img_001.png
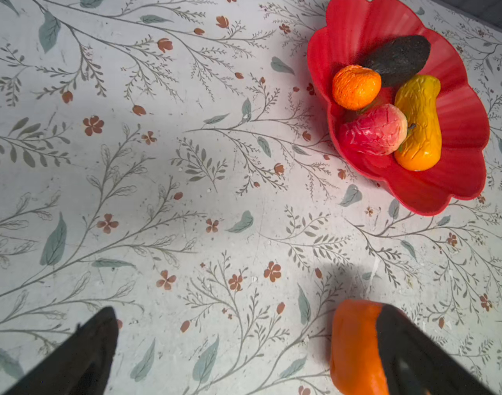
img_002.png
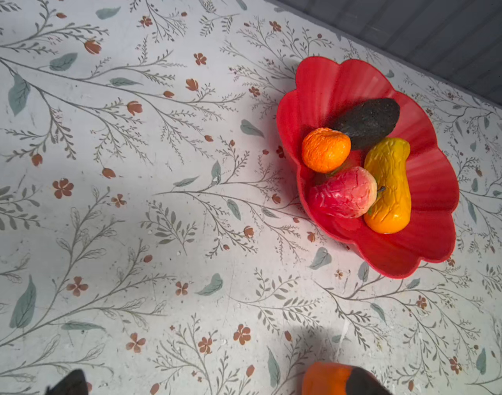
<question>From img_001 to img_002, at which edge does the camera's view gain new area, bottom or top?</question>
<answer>Top</answer>
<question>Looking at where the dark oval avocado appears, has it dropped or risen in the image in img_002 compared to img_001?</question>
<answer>Dropped</answer>
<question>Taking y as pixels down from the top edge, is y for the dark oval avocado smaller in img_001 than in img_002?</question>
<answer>Yes</answer>
